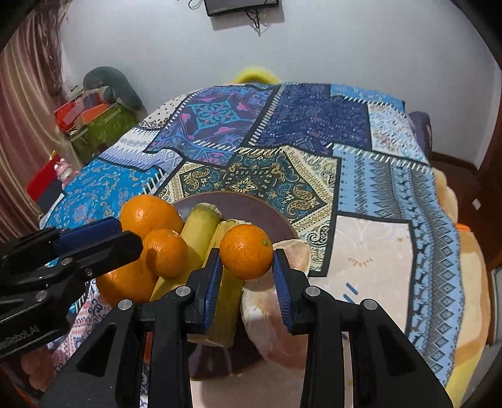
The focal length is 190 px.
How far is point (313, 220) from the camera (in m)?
0.204
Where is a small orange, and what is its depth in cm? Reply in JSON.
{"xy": [246, 252], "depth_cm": 10.4}
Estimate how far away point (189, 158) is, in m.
0.305
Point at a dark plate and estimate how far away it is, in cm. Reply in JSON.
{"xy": [208, 362], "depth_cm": 11.3}
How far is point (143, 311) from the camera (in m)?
0.067
